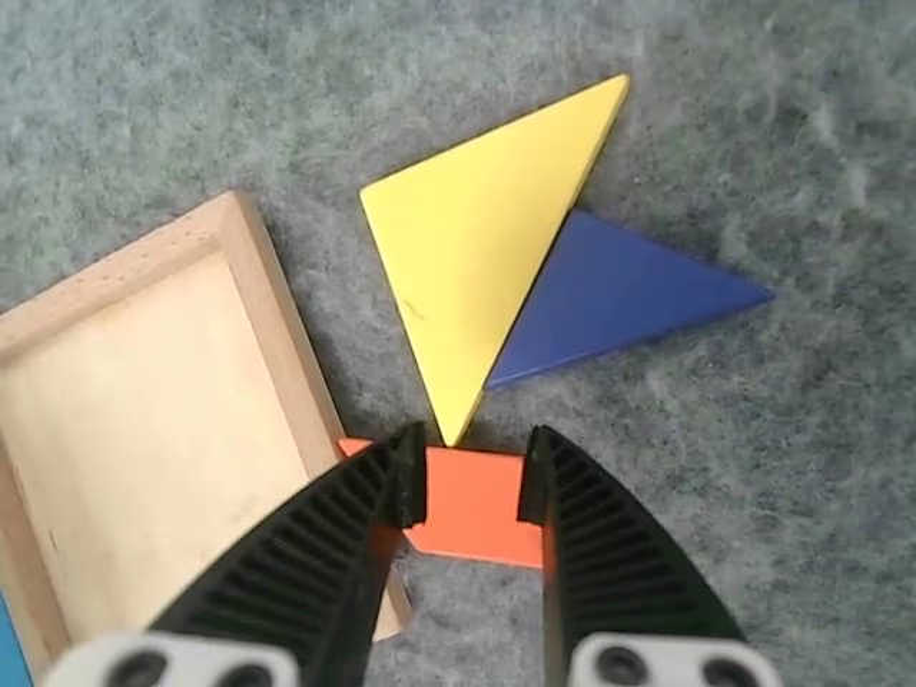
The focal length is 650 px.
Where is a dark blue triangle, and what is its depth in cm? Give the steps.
Position in the image: (617, 292)
Edge pixels: (589, 214), (630, 343)
Apparent size = sqrt((630 - 589)**2 + (343 - 214)**2) = 135 px
True size ~ 3.1 cm
Distance = focal length * true size / apparent size = 650 * 3.1 / 135 = 14.9 cm
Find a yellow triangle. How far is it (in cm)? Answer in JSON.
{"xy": [481, 242], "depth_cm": 15.6}
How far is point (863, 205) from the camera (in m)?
0.14
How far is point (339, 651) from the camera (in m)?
0.08
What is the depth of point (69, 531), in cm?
19.9
